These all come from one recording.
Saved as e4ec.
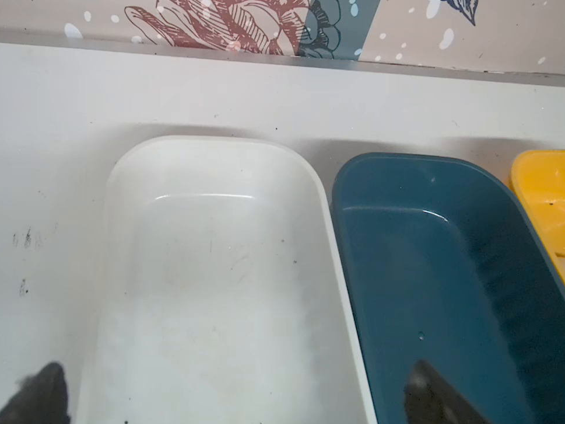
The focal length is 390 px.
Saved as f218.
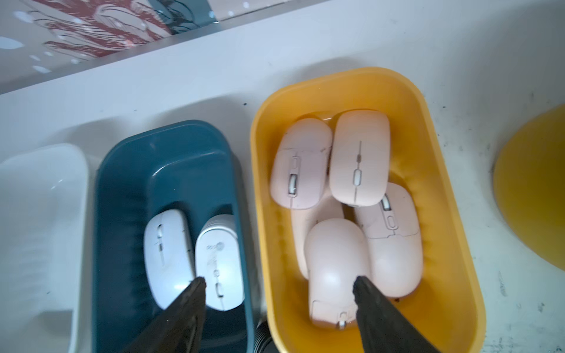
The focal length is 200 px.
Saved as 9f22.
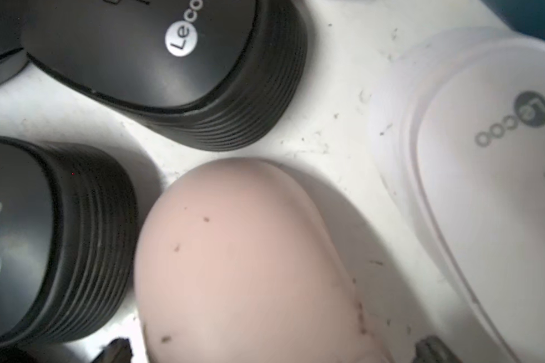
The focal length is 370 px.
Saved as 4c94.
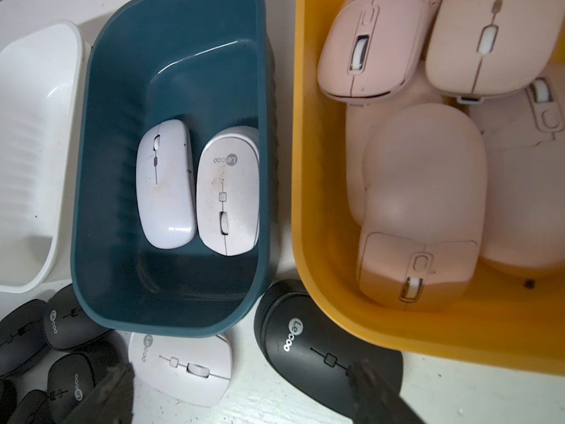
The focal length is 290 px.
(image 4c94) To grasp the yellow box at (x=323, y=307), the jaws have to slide right.
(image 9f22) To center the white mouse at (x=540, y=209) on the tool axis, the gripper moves 65 millimeters right and 34 millimeters up.
